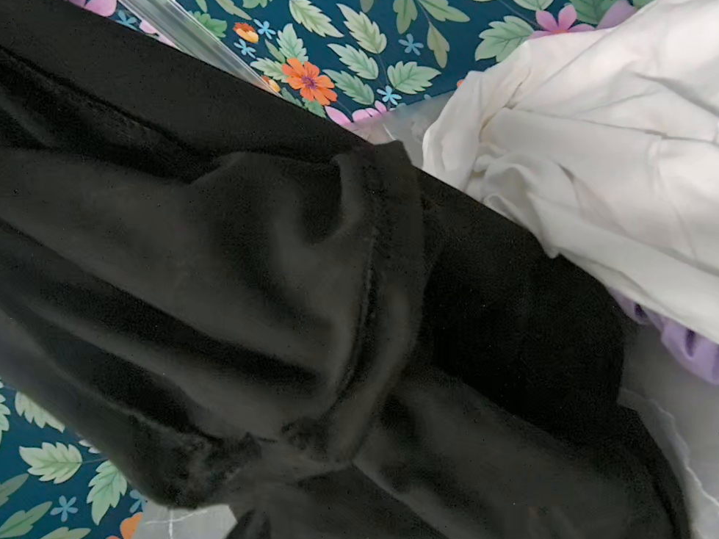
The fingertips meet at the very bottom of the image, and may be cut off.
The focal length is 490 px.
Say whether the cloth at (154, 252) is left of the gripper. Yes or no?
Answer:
yes
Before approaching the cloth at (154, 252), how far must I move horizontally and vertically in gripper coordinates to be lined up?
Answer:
left: 7.0 centimeters and up: 2.1 centimeters
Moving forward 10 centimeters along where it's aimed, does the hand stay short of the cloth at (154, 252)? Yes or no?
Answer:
no
